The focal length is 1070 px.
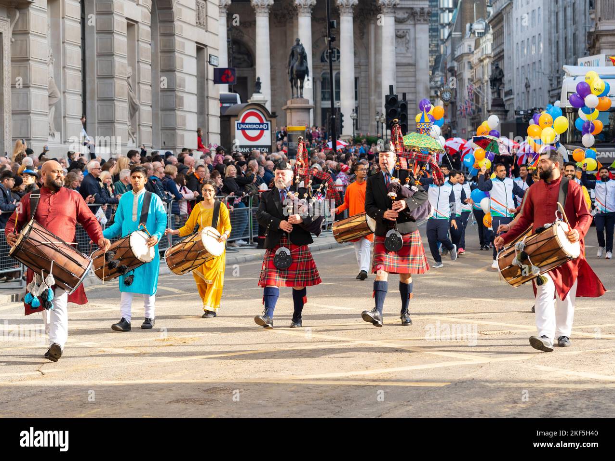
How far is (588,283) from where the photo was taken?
9.86 m

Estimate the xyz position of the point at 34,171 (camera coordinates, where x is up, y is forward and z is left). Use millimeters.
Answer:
(840, 15271, 3894)

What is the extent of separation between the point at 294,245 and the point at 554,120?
13570 millimetres

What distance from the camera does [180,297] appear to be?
14706 millimetres

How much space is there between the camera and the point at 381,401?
302 inches

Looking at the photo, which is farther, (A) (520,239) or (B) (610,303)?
(B) (610,303)

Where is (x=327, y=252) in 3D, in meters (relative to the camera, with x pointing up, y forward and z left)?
(-0.46, 22.80, -0.43)

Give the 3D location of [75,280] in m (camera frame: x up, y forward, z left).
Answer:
(-0.45, 9.71, 2.11)

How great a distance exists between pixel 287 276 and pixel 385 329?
3.91ft

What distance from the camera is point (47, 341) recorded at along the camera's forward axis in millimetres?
10933

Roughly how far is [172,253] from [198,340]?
6.23 feet

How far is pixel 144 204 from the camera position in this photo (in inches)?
467

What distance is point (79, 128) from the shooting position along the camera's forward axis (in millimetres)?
24757

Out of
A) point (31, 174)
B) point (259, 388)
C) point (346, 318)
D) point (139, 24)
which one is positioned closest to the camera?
point (259, 388)

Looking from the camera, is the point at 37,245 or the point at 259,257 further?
the point at 259,257

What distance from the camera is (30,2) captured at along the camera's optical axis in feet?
71.1

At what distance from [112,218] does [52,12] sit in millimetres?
8109

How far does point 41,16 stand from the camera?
884 inches

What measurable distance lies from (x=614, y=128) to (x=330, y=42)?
13.1 meters

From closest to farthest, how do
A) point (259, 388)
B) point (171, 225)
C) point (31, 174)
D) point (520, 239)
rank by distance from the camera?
point (259, 388), point (520, 239), point (31, 174), point (171, 225)

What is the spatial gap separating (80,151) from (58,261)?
15103 mm

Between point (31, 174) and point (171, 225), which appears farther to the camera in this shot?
point (171, 225)

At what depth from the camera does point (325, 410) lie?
292 inches
